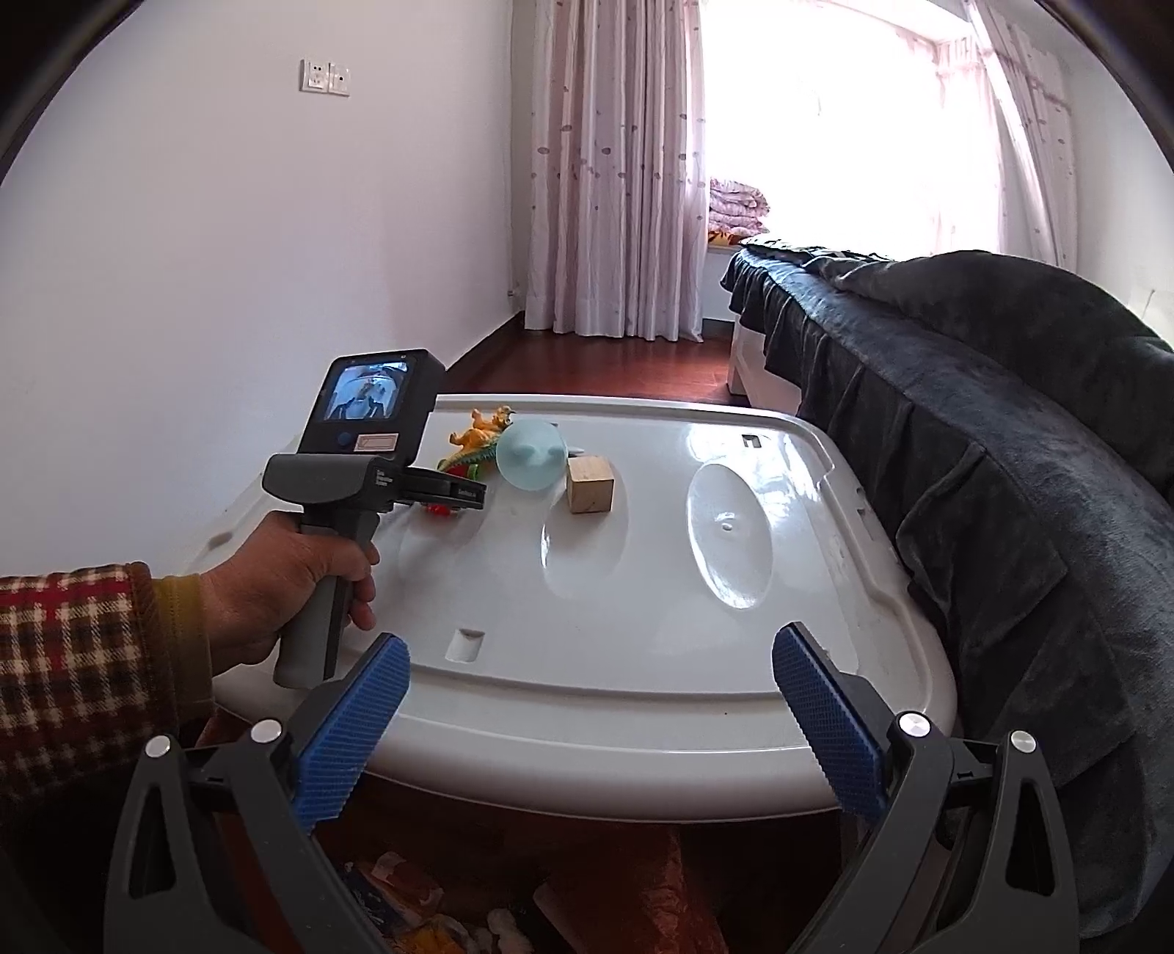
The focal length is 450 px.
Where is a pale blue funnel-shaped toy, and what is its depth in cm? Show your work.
Location: (532, 448)
Endpoints: (495, 454), (567, 454)
Size in pixels = 567 − 495 = 72 px
Actual size ≈ 6.3 cm
Distance = focal length × actual size / size in pixels = 450 × 6.3 / 72 = 39.4 cm
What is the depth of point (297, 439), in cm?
48.4
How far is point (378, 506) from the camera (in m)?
0.22
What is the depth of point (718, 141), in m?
1.58
